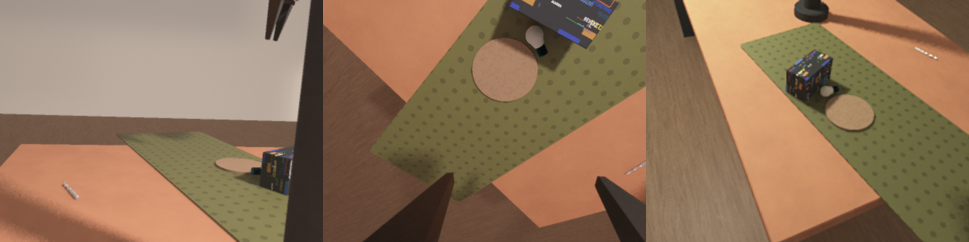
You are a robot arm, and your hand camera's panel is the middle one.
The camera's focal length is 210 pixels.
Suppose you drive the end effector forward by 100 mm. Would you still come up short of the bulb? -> Yes
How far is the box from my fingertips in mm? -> 167 mm
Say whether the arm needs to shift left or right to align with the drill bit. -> Right
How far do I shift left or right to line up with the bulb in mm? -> Right 25 mm
